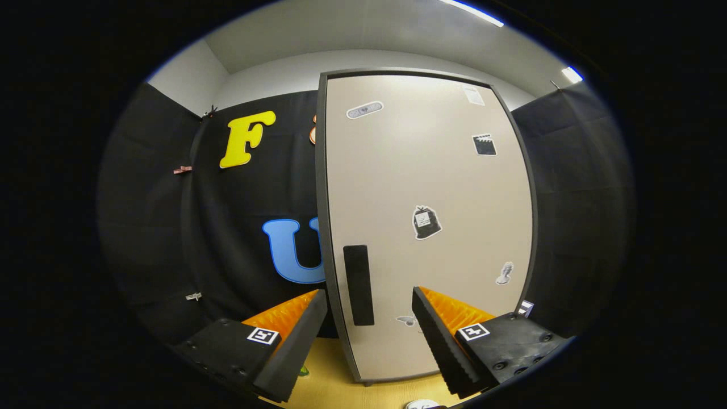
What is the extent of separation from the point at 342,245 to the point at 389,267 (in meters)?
0.076

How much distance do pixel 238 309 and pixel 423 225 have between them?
894 mm

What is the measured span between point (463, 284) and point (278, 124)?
933mm

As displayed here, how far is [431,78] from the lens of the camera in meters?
0.258

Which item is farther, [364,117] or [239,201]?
[239,201]

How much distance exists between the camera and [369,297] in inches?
10.00

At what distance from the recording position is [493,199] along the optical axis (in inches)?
9.67

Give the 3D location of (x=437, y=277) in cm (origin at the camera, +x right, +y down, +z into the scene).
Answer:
(10.4, 11.2, 24.7)

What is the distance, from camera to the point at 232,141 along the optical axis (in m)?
0.648

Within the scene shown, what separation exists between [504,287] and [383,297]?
0.222m

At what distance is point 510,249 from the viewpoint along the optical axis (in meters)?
0.242

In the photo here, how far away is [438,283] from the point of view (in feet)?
0.809

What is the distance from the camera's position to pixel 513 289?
239 millimetres

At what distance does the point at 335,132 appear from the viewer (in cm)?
26.3

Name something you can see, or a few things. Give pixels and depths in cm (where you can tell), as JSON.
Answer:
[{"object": "handle", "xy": [358, 285], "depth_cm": 25.5}, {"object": "light wooden floor", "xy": [333, 375]}, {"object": "door", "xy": [426, 215], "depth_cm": 25.1}]

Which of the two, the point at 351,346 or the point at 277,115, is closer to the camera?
the point at 351,346

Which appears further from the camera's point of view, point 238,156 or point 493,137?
point 238,156

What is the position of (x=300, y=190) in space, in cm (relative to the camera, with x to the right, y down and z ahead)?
(-25.9, -9.8, 68.8)
